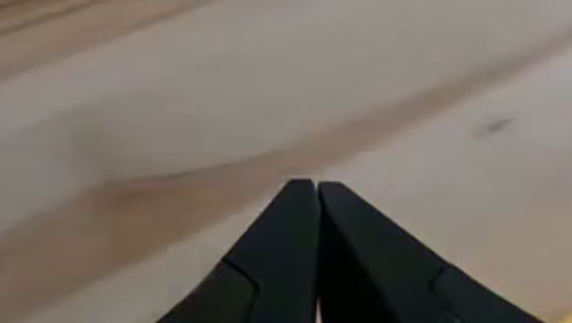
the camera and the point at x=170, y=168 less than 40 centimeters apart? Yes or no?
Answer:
Yes
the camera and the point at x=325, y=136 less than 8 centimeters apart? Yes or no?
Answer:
No
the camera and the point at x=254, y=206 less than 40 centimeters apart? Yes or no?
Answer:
Yes
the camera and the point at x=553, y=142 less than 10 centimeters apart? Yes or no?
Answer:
No
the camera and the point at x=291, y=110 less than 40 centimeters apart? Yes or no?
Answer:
Yes
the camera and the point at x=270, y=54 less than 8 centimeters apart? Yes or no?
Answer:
No
